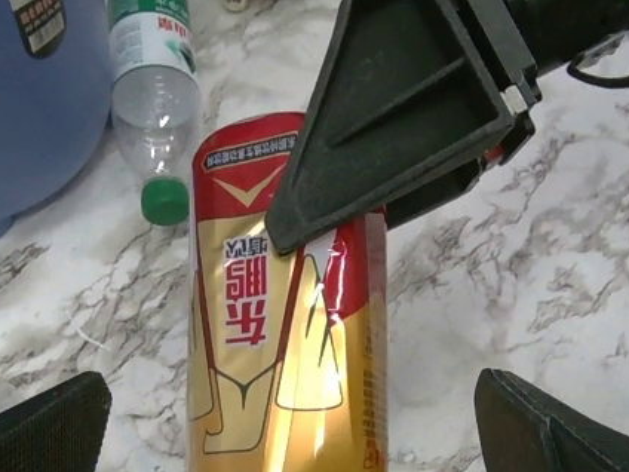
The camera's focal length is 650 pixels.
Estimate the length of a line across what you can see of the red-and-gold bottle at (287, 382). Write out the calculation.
Actual size ≈ 6.2 cm
Edges: (189, 382), (383, 382)
Size in the image = 383 − 189 = 194 px
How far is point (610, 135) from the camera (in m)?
0.56
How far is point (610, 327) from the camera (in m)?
0.47
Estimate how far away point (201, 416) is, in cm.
20.0
